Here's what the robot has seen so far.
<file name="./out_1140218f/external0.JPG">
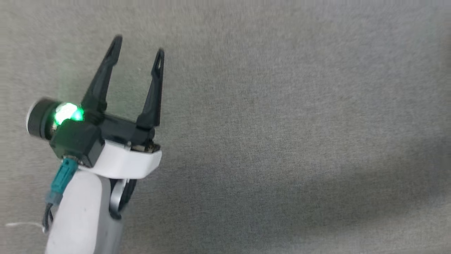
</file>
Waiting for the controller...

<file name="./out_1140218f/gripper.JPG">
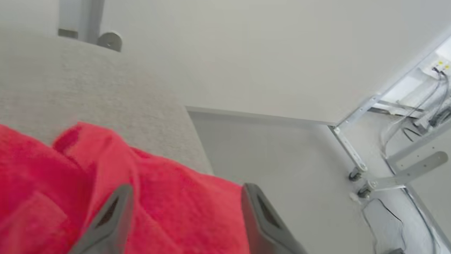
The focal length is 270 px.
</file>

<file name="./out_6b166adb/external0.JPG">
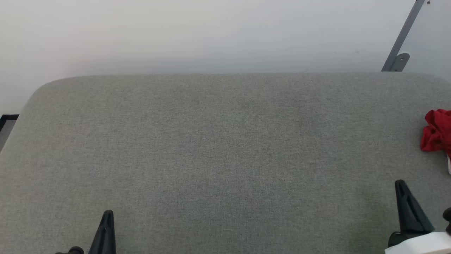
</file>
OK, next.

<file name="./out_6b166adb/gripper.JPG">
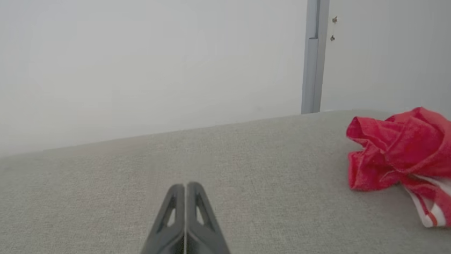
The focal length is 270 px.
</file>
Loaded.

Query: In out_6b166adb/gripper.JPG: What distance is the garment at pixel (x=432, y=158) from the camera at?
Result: Measured from the camera, the garment at pixel (x=432, y=158) is 249 mm away.
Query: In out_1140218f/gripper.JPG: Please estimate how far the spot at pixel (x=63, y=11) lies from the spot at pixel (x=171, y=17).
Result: The 3D distance between the spot at pixel (x=63, y=11) and the spot at pixel (x=171, y=17) comes to 179 mm.
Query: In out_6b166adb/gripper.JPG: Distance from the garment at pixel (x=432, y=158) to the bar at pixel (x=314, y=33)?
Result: Measured point to point, the bar at pixel (x=314, y=33) and the garment at pixel (x=432, y=158) are 417 mm apart.
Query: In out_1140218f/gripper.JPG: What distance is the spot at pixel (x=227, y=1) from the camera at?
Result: The spot at pixel (x=227, y=1) lies at roughly 497 mm from the camera.
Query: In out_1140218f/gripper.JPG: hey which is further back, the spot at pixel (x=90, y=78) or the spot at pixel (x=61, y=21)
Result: Depth comparison of the spot at pixel (x=90, y=78) and the spot at pixel (x=61, y=21): the farther is the spot at pixel (x=61, y=21).
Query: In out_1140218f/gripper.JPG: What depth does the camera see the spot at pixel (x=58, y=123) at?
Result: The distance from the camera to the spot at pixel (x=58, y=123) comes out to 195 mm.
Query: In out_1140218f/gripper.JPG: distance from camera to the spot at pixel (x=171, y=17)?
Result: The spot at pixel (x=171, y=17) appears at a camera distance of 472 mm.
